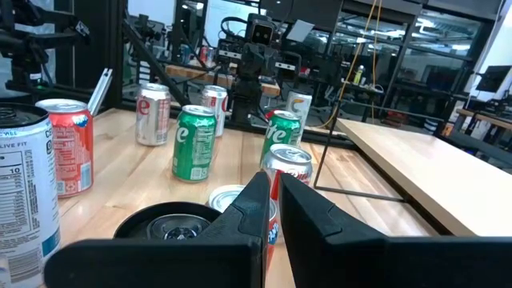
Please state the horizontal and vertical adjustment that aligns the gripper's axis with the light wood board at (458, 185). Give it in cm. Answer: 20.1 to the right, then 8.0 down
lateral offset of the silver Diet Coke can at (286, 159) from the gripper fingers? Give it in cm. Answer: 2.4 to the right
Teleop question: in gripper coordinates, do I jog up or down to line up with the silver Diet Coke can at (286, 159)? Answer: down
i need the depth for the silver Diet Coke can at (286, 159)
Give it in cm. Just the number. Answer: 30.1
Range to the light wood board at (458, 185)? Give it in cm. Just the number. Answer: 27.0
